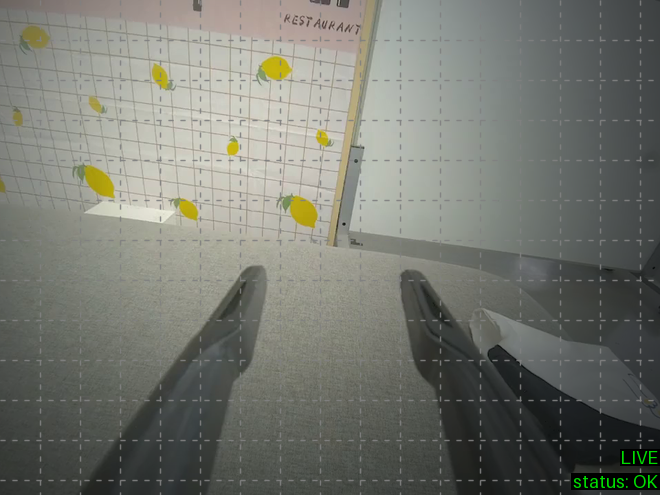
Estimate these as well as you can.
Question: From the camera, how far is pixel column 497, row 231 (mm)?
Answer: About 1175 mm

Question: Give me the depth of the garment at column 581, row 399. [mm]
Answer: About 257 mm

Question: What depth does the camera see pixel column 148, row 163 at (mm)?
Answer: About 916 mm

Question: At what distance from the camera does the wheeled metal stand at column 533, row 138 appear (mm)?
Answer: About 1028 mm

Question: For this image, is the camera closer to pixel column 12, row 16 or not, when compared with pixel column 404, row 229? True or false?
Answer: True

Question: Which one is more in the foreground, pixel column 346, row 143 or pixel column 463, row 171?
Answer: Pixel column 346, row 143

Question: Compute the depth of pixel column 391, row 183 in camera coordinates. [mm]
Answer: About 1097 mm

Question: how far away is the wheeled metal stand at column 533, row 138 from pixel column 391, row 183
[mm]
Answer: About 440 mm

